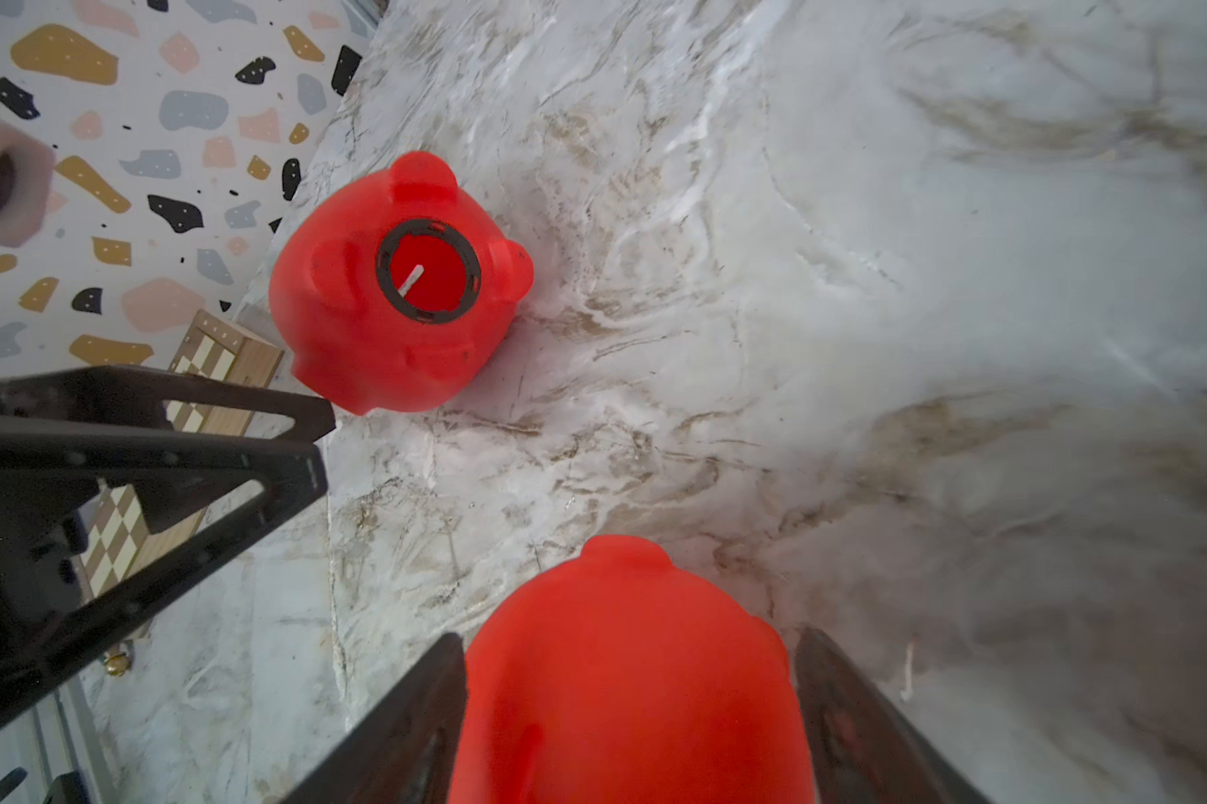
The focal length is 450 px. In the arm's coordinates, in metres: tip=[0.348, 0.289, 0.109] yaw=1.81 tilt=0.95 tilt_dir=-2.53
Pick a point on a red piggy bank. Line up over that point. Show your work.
Red piggy bank: at (402, 280)
Going straight down, the gripper lands at: (743, 633)
Error right in the picture ≈ -0.126 m
Error up in the picture ≈ 0.137 m
Picture right, in the arm's axes = (cos(yaw), sin(yaw)) = (cos(1.81), sin(1.81)) = (-0.237, 0.972)
Picture up, in the arm's axes = (-sin(yaw), cos(yaw)) = (-0.972, -0.237)
Move = error right × picture right + error up × picture up = -0.126 × (-0.237, 0.972) + 0.137 × (-0.972, -0.237) = (-0.103, -0.155) m
Target = tip + move = (0.348, 0.289) + (-0.103, -0.155) = (0.245, 0.134) m
Distance to move = √((-0.103)² + (-0.155)²) = 0.186 m
Already lined up (within 0.02 m)? 0.186 ≥ 0.02, so no
